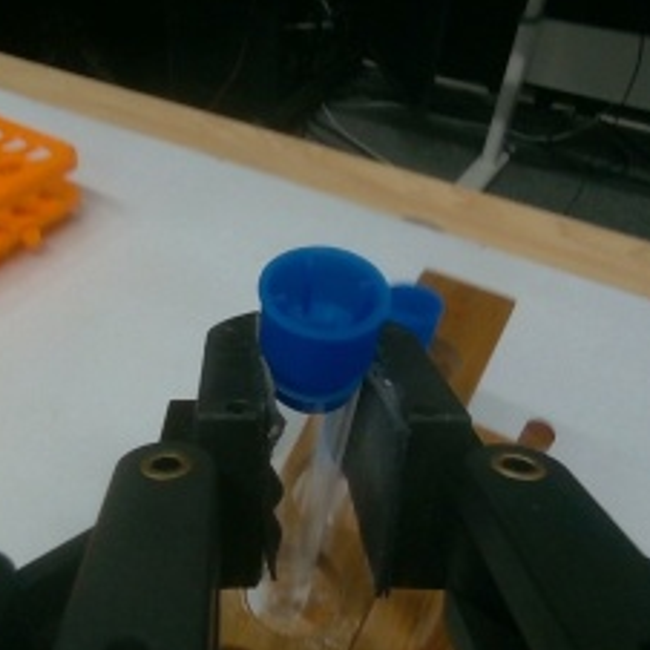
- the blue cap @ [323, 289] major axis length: 2 centimeters
